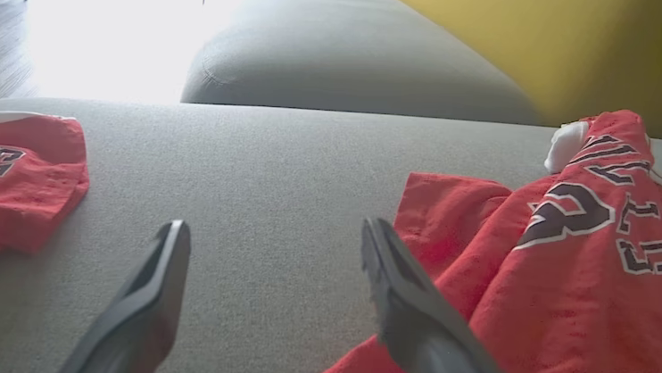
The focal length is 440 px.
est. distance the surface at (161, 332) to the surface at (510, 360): 18.2 centimeters
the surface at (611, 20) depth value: 66.1 centimeters
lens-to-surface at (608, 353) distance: 22.3 centimeters
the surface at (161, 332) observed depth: 7.8 centimeters
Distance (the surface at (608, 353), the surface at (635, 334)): 2.7 centimeters
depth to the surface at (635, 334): 23.8 centimeters
